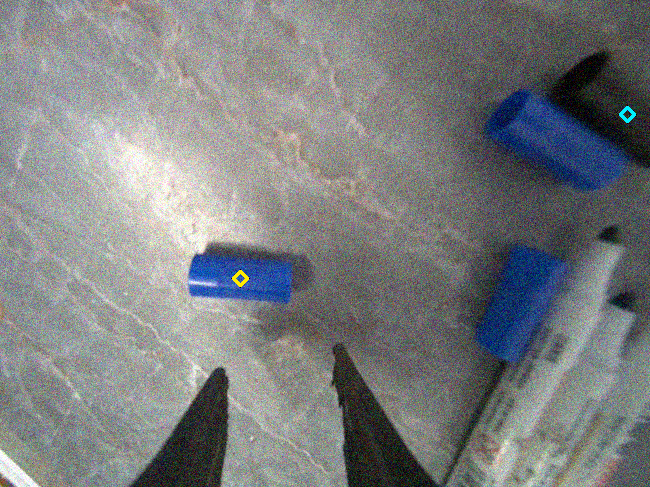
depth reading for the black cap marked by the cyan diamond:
7.9 cm
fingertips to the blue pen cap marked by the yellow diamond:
3.4 cm
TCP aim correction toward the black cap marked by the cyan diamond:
9.4 cm right, 7.5 cm up
